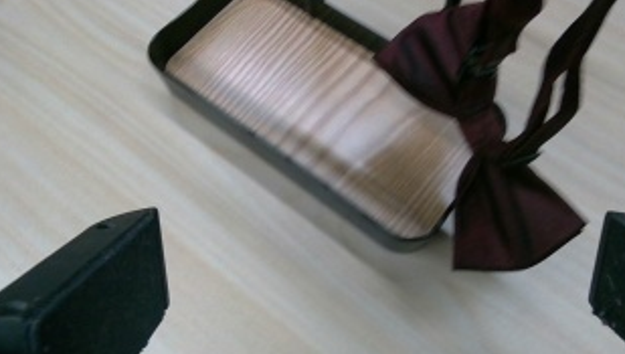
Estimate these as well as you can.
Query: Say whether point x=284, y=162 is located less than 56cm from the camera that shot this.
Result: yes
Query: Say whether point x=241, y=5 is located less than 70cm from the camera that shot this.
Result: yes
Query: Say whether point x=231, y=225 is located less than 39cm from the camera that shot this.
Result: yes
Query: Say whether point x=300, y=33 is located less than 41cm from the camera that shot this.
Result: yes
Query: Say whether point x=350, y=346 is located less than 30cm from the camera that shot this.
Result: yes
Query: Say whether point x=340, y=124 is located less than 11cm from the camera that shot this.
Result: no
